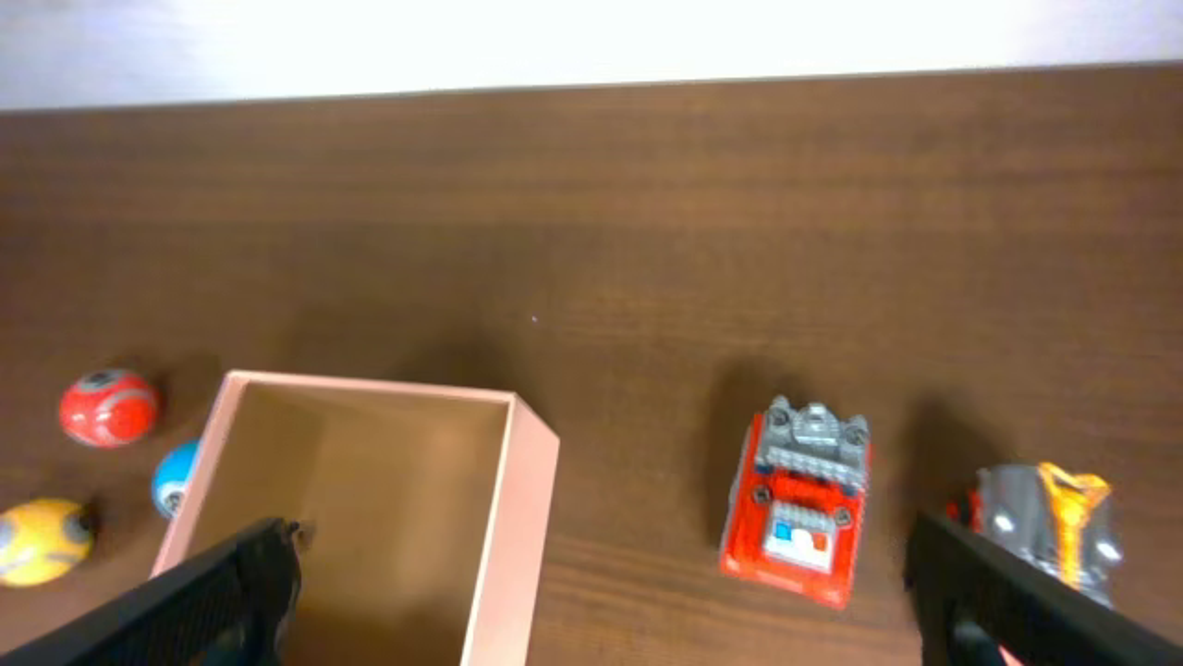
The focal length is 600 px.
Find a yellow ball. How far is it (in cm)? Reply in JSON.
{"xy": [47, 539], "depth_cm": 41.5}
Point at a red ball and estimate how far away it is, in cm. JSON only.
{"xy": [108, 407], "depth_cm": 44.5}
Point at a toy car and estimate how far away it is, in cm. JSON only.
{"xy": [799, 489], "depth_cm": 30.3}
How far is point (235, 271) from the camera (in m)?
0.537
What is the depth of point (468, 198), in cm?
51.5
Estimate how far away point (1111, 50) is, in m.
0.432
